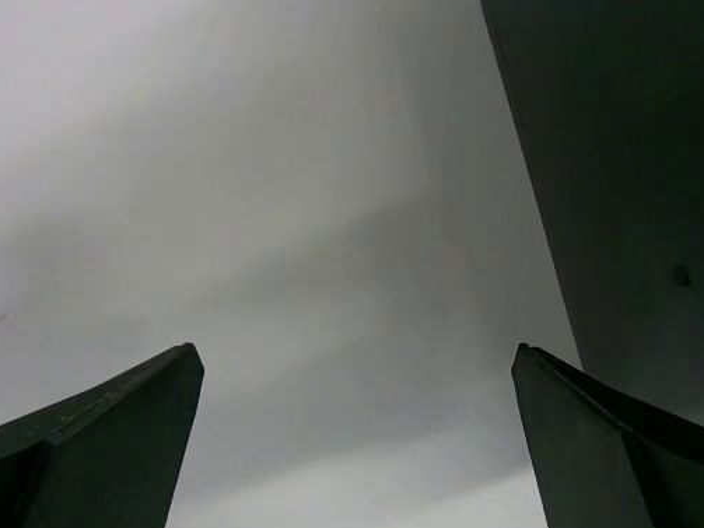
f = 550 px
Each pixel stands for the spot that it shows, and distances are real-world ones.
Give me the direct distance from the spot at (x=497, y=3) to the spot at (x=132, y=128). ~125 millimeters
what is distance between the spot at (x=265, y=506) and the spot at (x=675, y=469) ~193 millimeters
camera-to-spot at (x=265, y=506) minus camera-to-spot at (x=497, y=3)? ~59 millimeters
Need depth of the spot at (x=216, y=175) from the camera. ~195 millimeters
